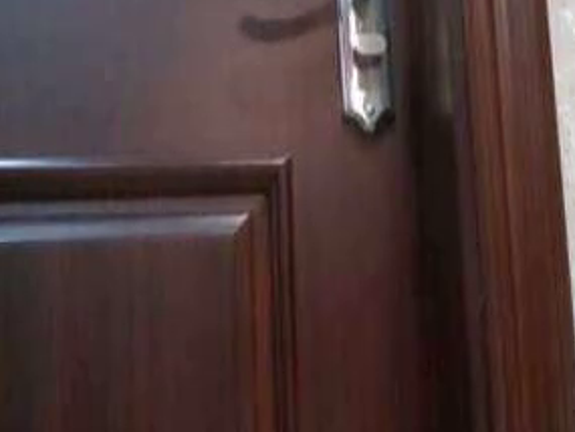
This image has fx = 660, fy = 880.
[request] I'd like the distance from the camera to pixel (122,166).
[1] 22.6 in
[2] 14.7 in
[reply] 1
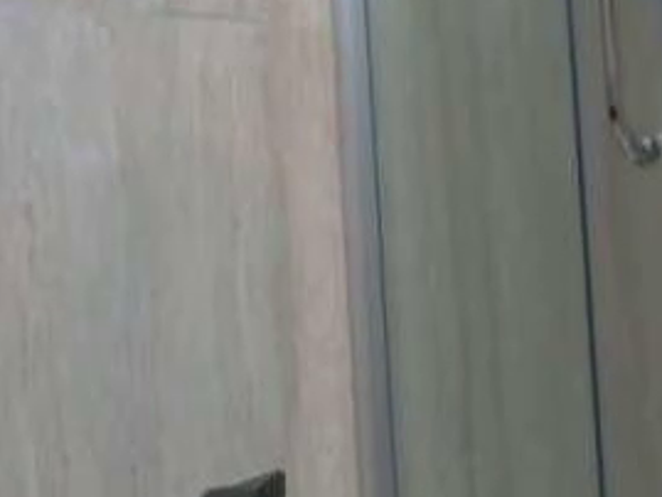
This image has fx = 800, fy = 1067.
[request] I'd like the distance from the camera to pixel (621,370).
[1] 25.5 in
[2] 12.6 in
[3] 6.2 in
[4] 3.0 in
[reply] 1
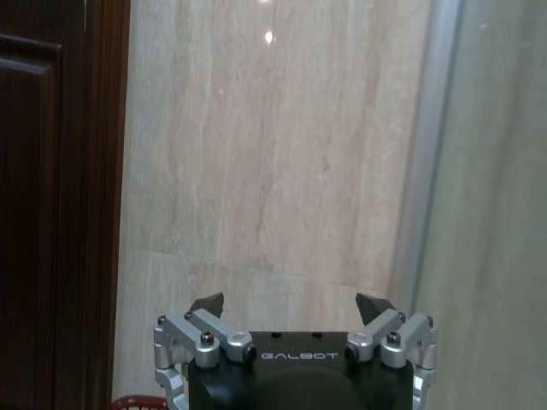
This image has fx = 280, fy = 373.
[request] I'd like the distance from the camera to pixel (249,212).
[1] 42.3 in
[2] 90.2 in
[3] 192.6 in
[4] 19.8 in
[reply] 4
